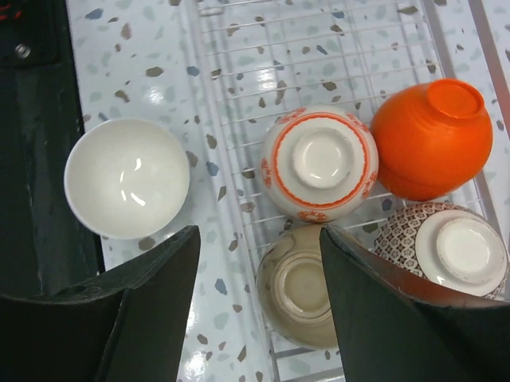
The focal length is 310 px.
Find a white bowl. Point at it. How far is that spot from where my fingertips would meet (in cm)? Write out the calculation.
Where the fingertips would meet: at (258, 233), depth ≈ 14.9 cm
White bowl: at (126, 174), depth ≈ 35.6 cm
Ahead = object depth - fingertip depth = 35.6 - 14.9 = 20.7 cm
Right of the fingertips ≈ -15.3 cm
Down from the fingertips ≈ -4.2 cm
Total distance = √(ahead² + right² + down²) = √(20.7² + (-15.3)² + (-4.2)²) = 26.1 cm
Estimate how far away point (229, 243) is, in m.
0.356
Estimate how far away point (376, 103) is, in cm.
38.2
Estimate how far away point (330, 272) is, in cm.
12.8
